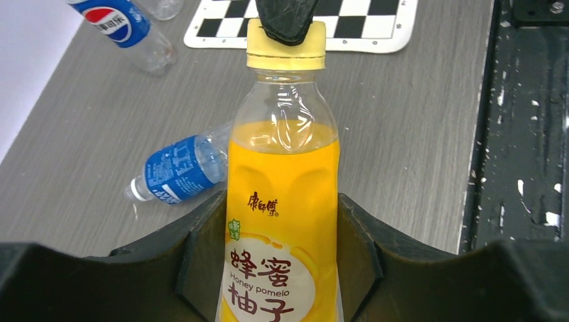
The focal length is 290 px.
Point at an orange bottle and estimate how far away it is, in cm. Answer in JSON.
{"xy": [282, 168], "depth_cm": 11.0}
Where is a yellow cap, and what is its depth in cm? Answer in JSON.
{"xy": [286, 57], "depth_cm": 10.4}
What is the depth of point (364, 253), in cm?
8.4
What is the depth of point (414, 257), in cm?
6.4
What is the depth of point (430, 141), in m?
0.302
